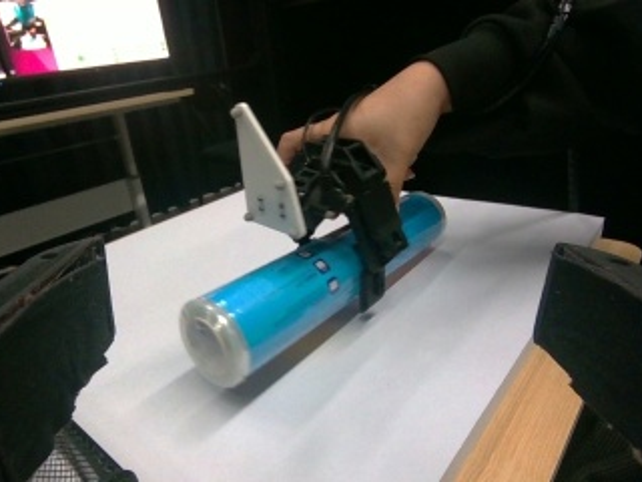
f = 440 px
<question>How far off is the surface at [295, 171] from whoever took this picture? [inches]</question>
<answer>11.8 inches</answer>
<question>Let me check the distance from the surface at [500, 69] to the surface at [582, 296]. [inches]</question>
<answer>13.2 inches</answer>
<question>Tell me how far into the scene the surface at [330, 284] sits, measured from the camera. [inches]</question>
<answer>12.7 inches</answer>
<question>Tell me how far into the scene the surface at [582, 296] sits, measured from the camera. [inches]</question>
<answer>3.2 inches</answer>
<question>Tell me the distance from the camera to the surface at [524, 41]. [inches]</question>
<answer>14.3 inches</answer>
